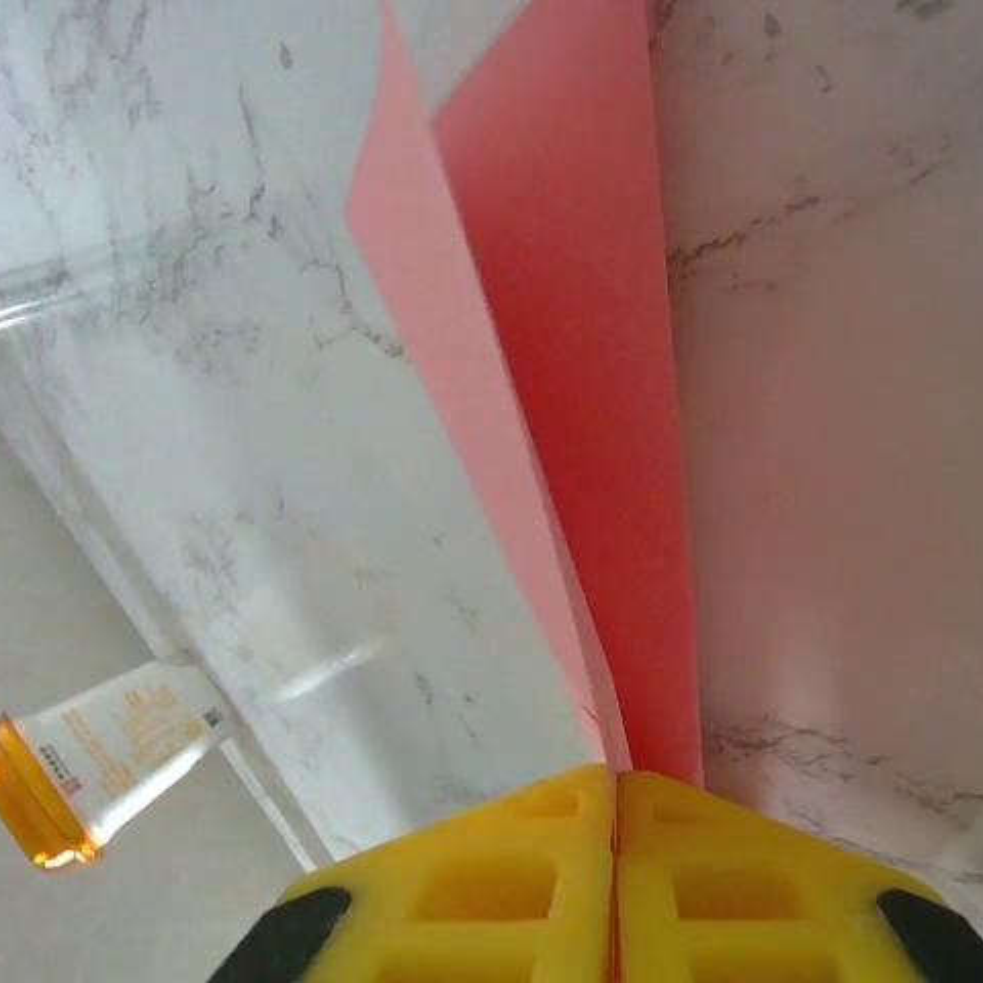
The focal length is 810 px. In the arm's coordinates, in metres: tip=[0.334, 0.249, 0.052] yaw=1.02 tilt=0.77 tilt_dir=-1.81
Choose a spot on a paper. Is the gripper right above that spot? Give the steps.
Paper: at (576, 392)
Spot straight below the gripper: (806, 626)
Gap right in the picture ≈ -0.040 m
Gap up in the picture ≈ 0.026 m
Picture right, in the arm's axes = (cos(yaw), sin(yaw)) = (cos(1.02), sin(1.02)) = (0.523, 0.852)
Picture up, in the arm's axes = (-sin(yaw), cos(yaw)) = (-0.852, 0.523)
Move = gap right * picture right + gap up * picture up = -0.040 * (0.523, 0.852) + 0.026 * (-0.852, 0.523) = (-0.043, -0.020) m
Goal = tip + move = (0.334, 0.249) + (-0.043, -0.020) = (0.291, 0.229) m
Length of the move = sqrt((-0.043)^2 + (-0.020)^2) = 0.047 m
Lined up (within 0.02 m)? 0.047 >= 0.02, so no
